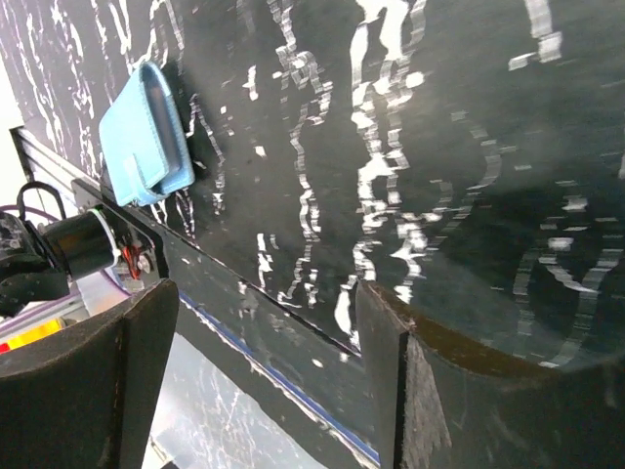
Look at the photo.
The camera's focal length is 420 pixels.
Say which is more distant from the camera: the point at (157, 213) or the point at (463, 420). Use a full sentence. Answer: For the point at (157, 213) versus the point at (463, 420), the deeper object is the point at (157, 213).
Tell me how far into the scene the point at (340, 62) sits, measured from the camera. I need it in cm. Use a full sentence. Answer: Relative to the camera, the point at (340, 62) sits at a depth of 17 cm.
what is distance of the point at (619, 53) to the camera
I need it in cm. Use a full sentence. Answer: The depth of the point at (619, 53) is 11 cm.
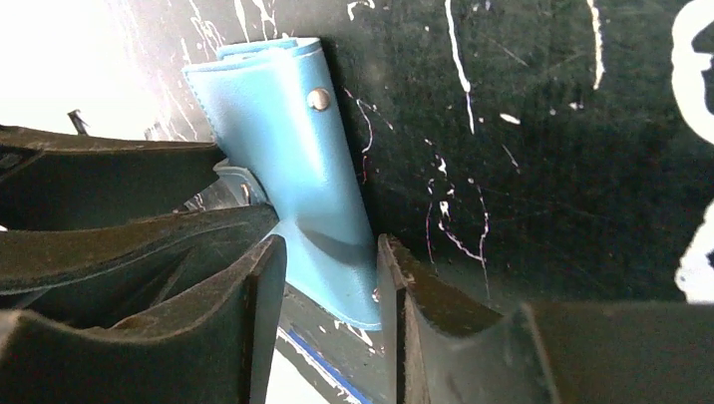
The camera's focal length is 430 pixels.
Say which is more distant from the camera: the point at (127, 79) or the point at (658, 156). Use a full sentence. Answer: For the point at (127, 79) versus the point at (658, 156), the deeper object is the point at (127, 79).
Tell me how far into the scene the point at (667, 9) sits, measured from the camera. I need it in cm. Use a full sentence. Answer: Relative to the camera, the point at (667, 9) sits at a depth of 6 cm.
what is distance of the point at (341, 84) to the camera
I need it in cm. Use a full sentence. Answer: The depth of the point at (341, 84) is 13 cm.
